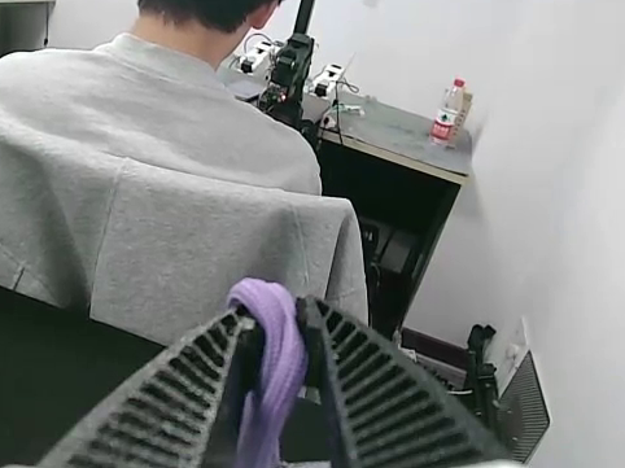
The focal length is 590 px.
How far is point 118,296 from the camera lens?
67.1 cm

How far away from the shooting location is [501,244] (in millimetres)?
2260

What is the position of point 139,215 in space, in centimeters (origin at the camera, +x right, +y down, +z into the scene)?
(-18.8, -2.0, 63.9)

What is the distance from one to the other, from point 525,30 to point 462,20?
23.2cm

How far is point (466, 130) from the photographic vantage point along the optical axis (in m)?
2.236

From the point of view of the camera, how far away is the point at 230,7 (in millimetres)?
686

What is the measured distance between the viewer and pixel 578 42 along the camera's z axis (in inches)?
77.43

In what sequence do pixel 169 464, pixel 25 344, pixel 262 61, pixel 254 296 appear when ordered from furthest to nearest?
pixel 262 61 → pixel 25 344 → pixel 254 296 → pixel 169 464

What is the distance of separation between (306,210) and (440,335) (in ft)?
6.272

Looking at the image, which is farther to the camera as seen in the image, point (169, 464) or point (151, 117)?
point (151, 117)

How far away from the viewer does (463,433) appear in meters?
0.090

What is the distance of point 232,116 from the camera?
71.9 cm

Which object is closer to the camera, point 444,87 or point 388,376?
point 388,376

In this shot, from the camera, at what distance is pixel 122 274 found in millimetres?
661

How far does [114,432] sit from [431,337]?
2408mm

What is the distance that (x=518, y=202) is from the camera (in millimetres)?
2187

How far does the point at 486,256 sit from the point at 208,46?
1801 mm

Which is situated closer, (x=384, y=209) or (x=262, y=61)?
(x=262, y=61)

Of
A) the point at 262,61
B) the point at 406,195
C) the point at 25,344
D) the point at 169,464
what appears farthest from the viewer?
the point at 406,195

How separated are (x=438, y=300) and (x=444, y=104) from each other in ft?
2.604

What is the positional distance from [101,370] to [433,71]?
191.3cm

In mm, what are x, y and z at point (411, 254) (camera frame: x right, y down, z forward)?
(376, 78, 2219)

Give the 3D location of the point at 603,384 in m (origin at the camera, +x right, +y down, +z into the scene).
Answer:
(0.632, 0.326, 1.291)
